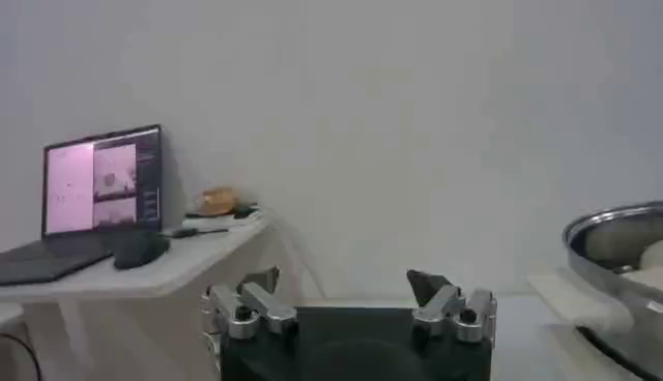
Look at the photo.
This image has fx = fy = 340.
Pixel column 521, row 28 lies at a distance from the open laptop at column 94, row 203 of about 39 in.
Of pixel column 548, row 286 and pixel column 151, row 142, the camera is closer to pixel column 548, row 286.
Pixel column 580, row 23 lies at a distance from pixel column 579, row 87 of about 4 in.
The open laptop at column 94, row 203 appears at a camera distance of 33 in.
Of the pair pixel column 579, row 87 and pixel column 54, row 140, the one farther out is pixel column 54, row 140.
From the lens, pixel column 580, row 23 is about 22 in away.
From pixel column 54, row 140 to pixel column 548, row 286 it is 46 in.
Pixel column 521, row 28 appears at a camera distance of 23 in.
